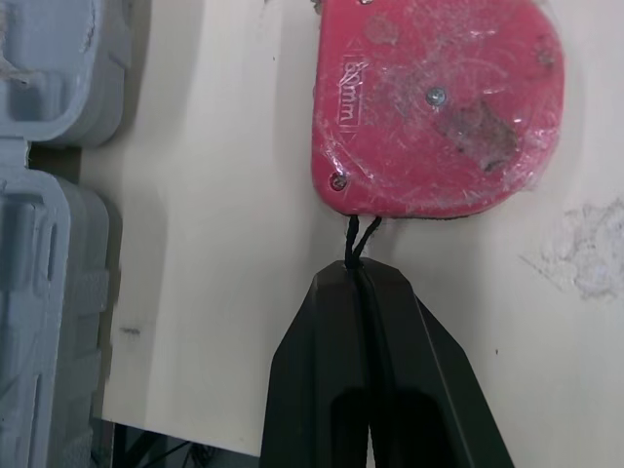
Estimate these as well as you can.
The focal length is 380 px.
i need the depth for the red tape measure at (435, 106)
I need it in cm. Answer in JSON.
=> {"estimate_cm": 8.6}
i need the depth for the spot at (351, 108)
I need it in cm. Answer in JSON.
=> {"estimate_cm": 8.8}
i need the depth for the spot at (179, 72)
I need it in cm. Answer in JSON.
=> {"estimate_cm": 12.2}
